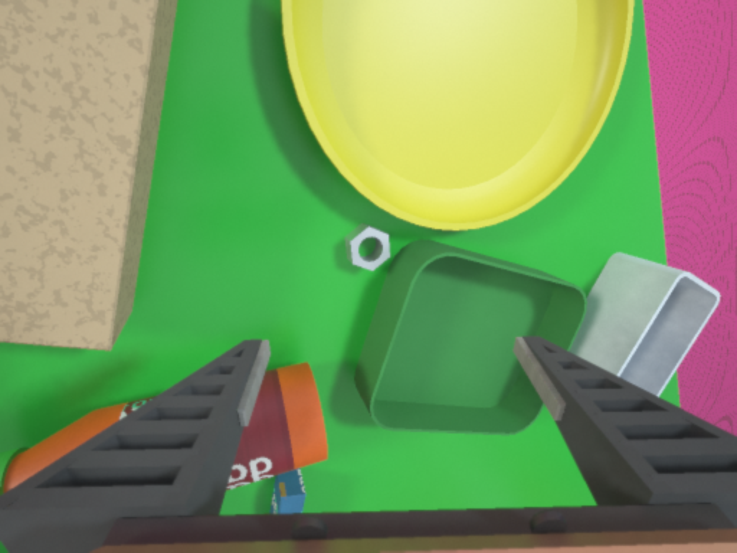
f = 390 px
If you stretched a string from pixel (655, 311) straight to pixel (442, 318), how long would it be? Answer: Around 12.1 cm
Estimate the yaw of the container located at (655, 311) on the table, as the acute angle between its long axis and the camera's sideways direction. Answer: Around 63 deg
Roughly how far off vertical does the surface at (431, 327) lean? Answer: Around 90 deg
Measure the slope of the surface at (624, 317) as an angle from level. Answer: Around 90 deg
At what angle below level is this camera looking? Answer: Around 63 deg
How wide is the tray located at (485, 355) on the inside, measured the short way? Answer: Around 9.7 cm
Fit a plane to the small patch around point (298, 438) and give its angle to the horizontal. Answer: Around 13 deg
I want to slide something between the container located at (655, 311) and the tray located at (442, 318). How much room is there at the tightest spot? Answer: Around 2.4 cm
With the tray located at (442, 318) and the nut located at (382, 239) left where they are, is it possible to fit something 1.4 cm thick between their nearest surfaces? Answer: No
